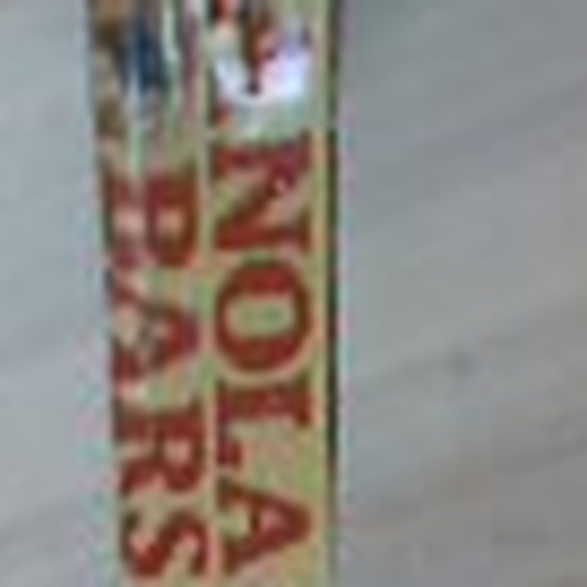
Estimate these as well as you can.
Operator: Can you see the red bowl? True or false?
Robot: false
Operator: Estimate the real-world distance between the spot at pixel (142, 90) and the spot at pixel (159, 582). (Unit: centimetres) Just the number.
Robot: 5.4
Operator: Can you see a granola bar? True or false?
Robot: true
